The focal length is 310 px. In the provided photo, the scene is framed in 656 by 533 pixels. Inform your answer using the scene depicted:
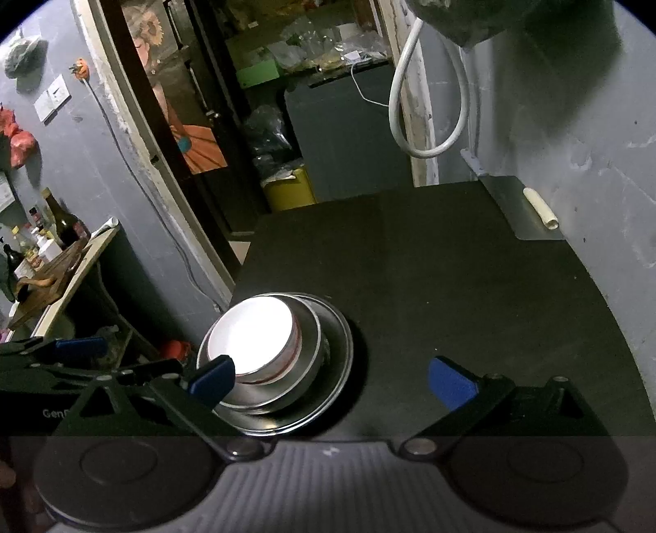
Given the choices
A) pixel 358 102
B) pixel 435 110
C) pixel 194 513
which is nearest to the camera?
pixel 194 513

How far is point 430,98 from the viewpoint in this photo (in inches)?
22.64

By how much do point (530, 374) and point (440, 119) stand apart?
607mm

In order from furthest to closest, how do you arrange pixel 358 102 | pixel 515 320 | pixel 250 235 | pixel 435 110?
1. pixel 250 235
2. pixel 358 102
3. pixel 435 110
4. pixel 515 320

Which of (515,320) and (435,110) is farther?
(435,110)

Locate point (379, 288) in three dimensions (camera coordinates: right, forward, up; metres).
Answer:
(0.056, 0.355, -0.003)

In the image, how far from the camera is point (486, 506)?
0.035 m

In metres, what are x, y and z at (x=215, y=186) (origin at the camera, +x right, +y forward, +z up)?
(-0.669, 1.601, 0.569)

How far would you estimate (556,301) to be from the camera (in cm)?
27.3

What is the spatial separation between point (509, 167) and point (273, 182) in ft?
4.450

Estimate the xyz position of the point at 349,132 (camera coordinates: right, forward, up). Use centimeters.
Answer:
(6.6, 100.0, 55.3)

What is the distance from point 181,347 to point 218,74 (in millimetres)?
1344

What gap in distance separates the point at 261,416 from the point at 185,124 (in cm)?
160.0

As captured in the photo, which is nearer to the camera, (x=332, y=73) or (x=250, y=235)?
(x=332, y=73)

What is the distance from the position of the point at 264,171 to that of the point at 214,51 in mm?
778

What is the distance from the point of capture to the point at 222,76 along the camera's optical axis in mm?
1282

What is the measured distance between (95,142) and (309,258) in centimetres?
77.6

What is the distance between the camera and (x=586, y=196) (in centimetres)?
26.0

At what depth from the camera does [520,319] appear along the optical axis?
0.275 meters

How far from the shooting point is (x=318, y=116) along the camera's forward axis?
3.152ft

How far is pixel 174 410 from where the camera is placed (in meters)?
0.067

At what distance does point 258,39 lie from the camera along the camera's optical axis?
135.2 centimetres
